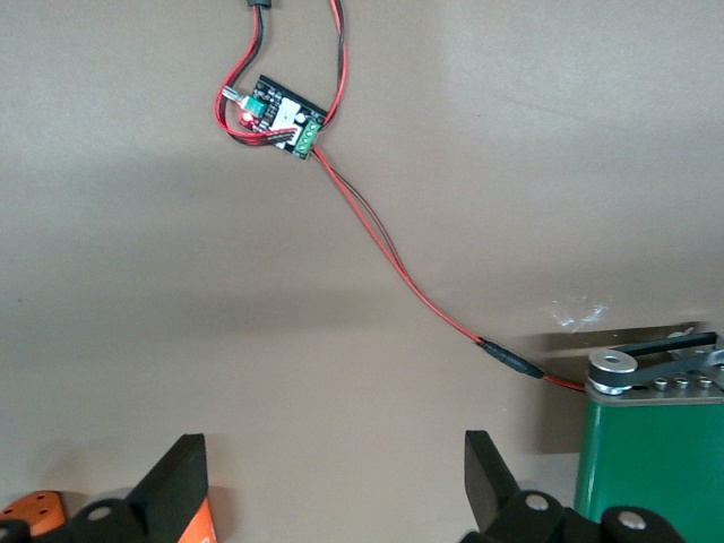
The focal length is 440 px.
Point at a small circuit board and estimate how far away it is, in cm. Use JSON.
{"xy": [273, 108], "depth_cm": 28.2}
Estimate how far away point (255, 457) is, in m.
0.385
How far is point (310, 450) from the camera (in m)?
0.382
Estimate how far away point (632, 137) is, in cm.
29.4
